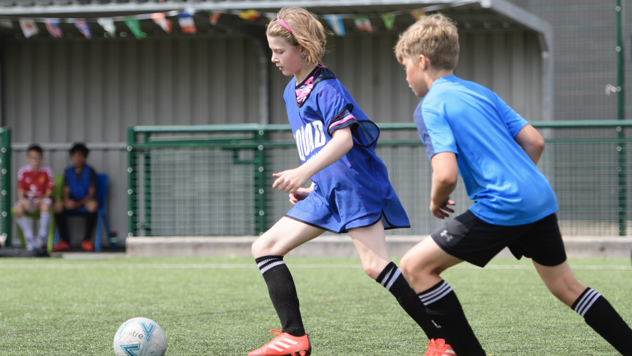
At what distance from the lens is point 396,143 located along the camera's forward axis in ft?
59.1

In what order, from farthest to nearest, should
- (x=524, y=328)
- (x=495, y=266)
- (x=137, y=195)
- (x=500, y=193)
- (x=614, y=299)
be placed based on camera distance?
1. (x=137, y=195)
2. (x=495, y=266)
3. (x=614, y=299)
4. (x=524, y=328)
5. (x=500, y=193)

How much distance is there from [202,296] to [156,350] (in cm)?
482

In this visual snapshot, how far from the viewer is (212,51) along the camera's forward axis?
76.2 ft

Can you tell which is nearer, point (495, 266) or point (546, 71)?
point (495, 266)

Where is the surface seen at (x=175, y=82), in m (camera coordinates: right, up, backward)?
(-2.37, 1.60, -23.36)

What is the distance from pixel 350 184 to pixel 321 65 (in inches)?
25.8

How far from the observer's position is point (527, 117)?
70.5 feet

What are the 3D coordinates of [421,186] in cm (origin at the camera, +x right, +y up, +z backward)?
(140, -11, -1833)

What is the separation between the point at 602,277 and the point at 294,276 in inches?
119

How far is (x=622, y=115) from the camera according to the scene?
20.2 meters

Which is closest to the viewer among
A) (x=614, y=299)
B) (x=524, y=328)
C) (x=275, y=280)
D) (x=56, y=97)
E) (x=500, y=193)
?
(x=500, y=193)

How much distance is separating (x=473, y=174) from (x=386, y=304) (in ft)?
15.7

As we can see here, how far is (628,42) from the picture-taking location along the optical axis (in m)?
21.4

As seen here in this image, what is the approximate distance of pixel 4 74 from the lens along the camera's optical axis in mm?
23875

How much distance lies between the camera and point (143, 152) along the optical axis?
62.2 feet

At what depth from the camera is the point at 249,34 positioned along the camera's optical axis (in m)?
21.4

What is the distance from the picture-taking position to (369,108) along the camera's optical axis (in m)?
22.5

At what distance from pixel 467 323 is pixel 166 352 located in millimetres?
1966

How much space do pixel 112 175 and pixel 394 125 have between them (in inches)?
264

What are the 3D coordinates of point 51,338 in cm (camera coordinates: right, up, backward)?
(-151, -92, -791)

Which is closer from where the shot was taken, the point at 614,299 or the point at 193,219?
the point at 614,299

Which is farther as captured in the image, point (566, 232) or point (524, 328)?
point (566, 232)
